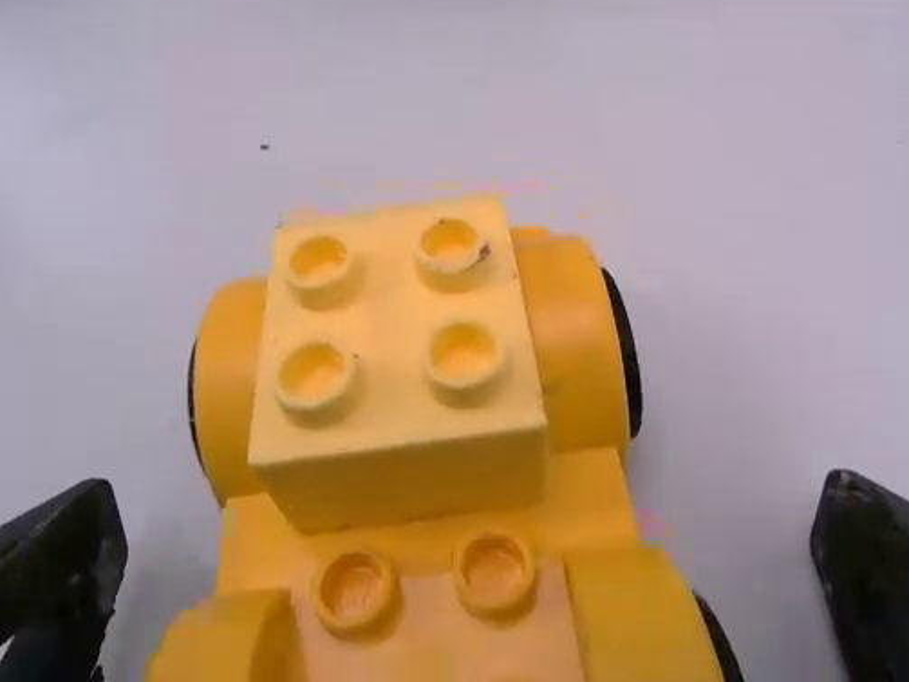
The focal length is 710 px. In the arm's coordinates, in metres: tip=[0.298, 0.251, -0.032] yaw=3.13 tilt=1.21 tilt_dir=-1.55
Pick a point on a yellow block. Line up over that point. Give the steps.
Yellow block: at (398, 357)
Spot straight below the gripper: (469, 516)
Error right in the picture ≈ -0.005 m
Error up in the picture ≈ 0.006 m
Picture right, in the arm's axes = (cos(yaw), sin(yaw)) = (cos(3.13), sin(3.13)) = (-1.000, 0.012)
Picture up, in the arm's axes = (-sin(yaw), cos(yaw)) = (-0.012, -1.000)
Move = error right × picture right + error up × picture up = -0.005 × (-1.000, 0.012) + 0.006 × (-0.012, -1.000) = (0.005, -0.006) m
Target = tip + move = (0.298, 0.251) + (0.005, -0.006) = (0.303, 0.245) m
Distance to move = √(0.005² + (-0.006)²) = 0.008 m
Lined up already (within 0.02 m)? 0.008 < 0.02, so yes
